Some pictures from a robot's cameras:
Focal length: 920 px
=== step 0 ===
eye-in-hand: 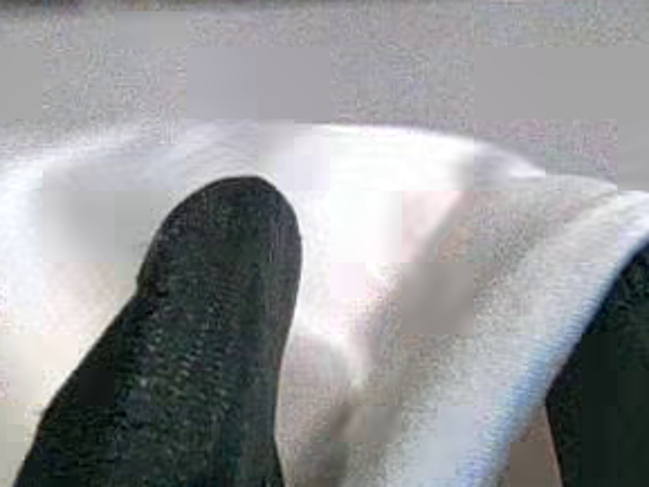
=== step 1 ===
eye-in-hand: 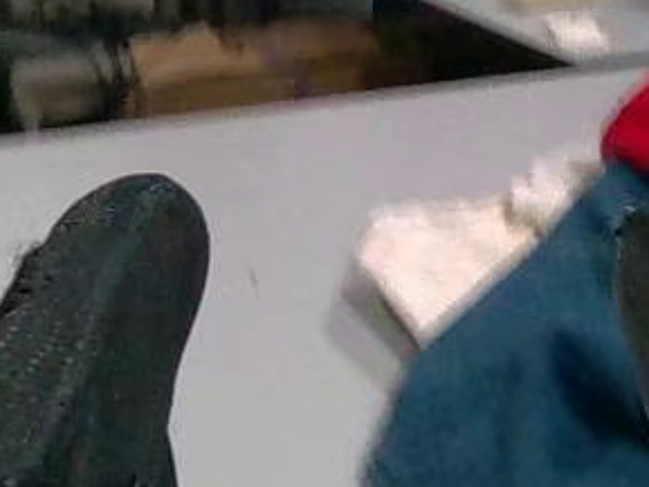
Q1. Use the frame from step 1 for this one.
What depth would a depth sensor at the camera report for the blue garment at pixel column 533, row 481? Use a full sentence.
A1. The blue garment at pixel column 533, row 481 appears at a camera distance of 289 millimeters.

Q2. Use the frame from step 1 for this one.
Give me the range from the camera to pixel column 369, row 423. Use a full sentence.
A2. Pixel column 369, row 423 appears at a camera distance of 378 millimeters.

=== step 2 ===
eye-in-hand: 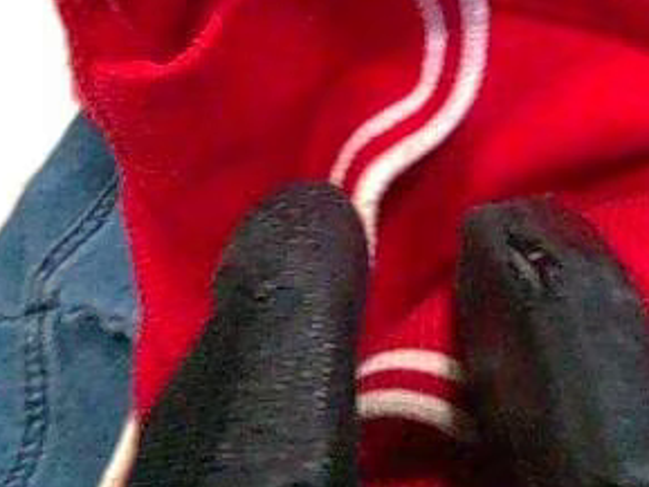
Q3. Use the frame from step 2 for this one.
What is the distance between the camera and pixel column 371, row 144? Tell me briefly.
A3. Pixel column 371, row 144 sits 110 millimeters from the camera.

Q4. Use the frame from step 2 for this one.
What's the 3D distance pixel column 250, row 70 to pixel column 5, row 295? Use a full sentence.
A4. The direct distance between pixel column 250, row 70 and pixel column 5, row 295 works out to 160 millimeters.

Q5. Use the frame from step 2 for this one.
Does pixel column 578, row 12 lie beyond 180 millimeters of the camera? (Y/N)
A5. N

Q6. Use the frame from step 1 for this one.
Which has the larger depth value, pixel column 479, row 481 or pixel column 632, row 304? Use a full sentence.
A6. Of pixel column 479, row 481 and pixel column 632, row 304, the one farther from the camera is pixel column 479, row 481.

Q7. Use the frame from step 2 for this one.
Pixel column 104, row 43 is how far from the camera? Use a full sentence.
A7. From the lens, pixel column 104, row 43 is about 111 millimeters away.

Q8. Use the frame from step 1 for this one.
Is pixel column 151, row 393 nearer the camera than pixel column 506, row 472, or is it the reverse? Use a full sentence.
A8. Comparing how far pixel column 151, row 393 and pixel column 506, row 472 are from the camera, the nearer is pixel column 151, row 393.

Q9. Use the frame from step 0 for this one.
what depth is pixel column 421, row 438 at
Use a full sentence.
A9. The distance from the camera to pixel column 421, row 438 is 76 millimeters.

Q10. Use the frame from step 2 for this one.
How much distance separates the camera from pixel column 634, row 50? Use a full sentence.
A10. From where the picture was taken, pixel column 634, row 50 is about 109 millimeters away.

